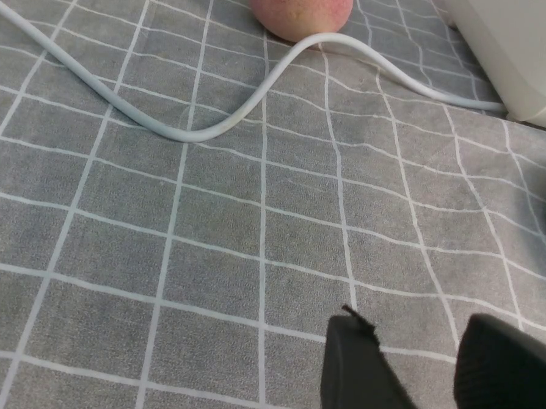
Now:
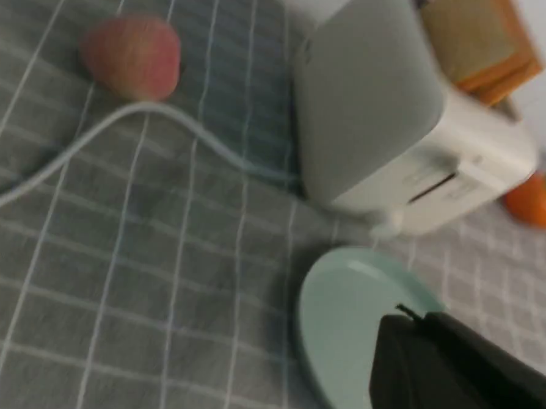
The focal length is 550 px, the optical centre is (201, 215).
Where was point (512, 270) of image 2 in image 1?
out of view
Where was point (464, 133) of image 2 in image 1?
out of view
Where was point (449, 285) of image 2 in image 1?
out of view
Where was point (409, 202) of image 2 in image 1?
out of view
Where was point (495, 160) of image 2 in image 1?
out of view
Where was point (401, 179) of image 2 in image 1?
out of view
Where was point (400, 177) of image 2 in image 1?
out of view
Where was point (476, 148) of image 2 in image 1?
out of view
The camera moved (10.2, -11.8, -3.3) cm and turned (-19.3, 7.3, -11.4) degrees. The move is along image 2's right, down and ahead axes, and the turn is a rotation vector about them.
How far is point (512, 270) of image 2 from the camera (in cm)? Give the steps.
Same point in image 1: out of view, so can't triangulate
Estimated depth ≈ 59.3 cm
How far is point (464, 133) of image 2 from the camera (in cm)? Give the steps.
Same point in image 1: out of view, so can't triangulate
Estimated depth ≈ 38.8 cm
